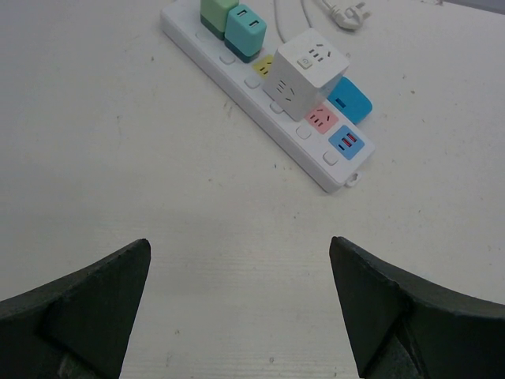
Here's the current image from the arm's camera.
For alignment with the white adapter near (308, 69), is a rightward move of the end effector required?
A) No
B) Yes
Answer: B
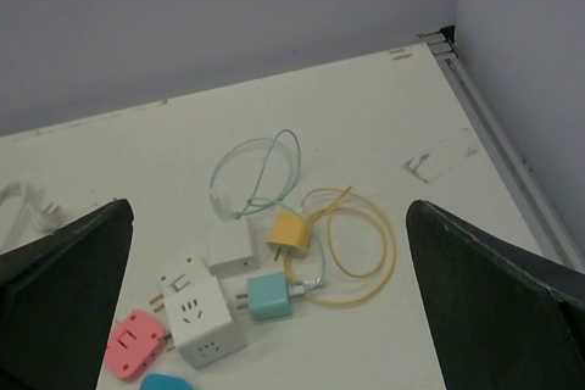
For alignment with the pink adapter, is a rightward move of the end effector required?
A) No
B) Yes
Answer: A
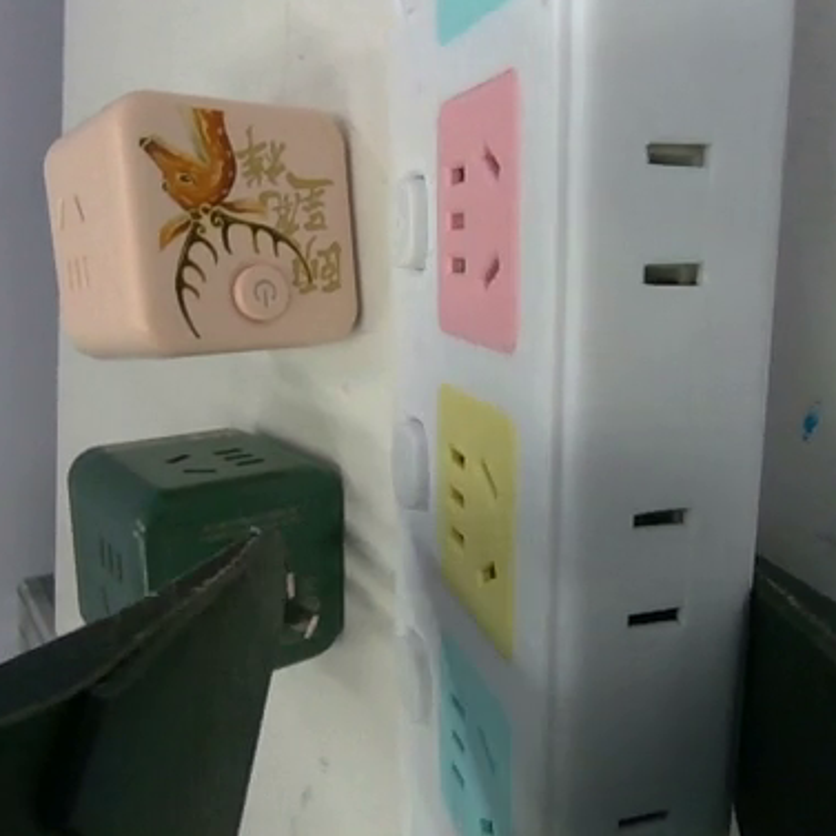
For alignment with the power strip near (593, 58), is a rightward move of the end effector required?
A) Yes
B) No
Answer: A
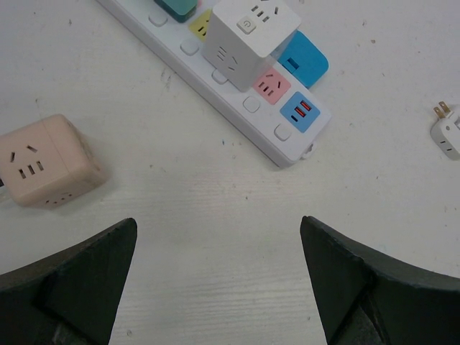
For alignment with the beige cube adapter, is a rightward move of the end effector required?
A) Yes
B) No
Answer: B
